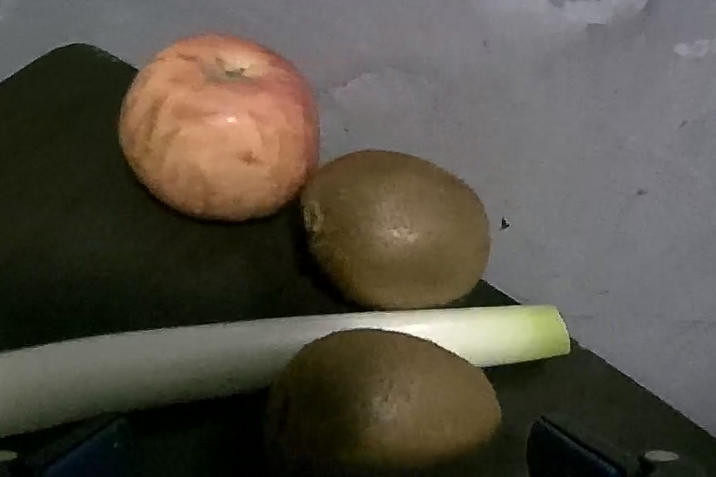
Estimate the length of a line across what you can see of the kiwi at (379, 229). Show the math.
Real size ~ 5.6 cm
Endpoints: (306, 229), (489, 229)
Apparent size = 489 - 306 = 183 px
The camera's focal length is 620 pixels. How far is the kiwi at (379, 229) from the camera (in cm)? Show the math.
Distance = focal length * real size / apparent size = 620 * 5.6 / 183 = 19.0 cm
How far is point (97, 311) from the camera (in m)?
0.165
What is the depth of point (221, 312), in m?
0.177
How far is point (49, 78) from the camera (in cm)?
21.0
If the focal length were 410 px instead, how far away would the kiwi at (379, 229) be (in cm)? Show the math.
Distance = focal length * real size / apparent size = 410 * 5.6 / 183 = 12.5 cm
